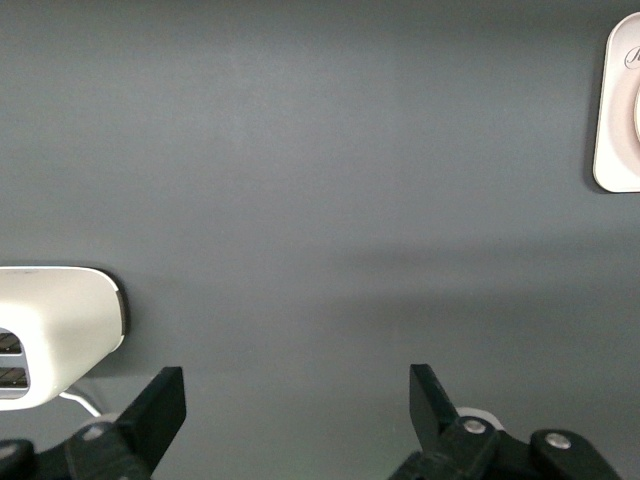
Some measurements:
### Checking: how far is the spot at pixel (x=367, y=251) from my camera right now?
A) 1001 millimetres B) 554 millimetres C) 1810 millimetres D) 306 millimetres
B) 554 millimetres

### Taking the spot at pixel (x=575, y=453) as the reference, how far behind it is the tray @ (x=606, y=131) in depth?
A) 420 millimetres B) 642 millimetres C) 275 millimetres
A) 420 millimetres

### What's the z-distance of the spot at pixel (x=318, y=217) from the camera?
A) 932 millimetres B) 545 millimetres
B) 545 millimetres

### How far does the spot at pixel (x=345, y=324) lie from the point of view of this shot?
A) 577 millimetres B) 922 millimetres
A) 577 millimetres

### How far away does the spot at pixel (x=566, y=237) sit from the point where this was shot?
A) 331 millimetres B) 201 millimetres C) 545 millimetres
C) 545 millimetres

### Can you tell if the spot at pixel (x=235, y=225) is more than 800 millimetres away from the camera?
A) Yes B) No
B) No

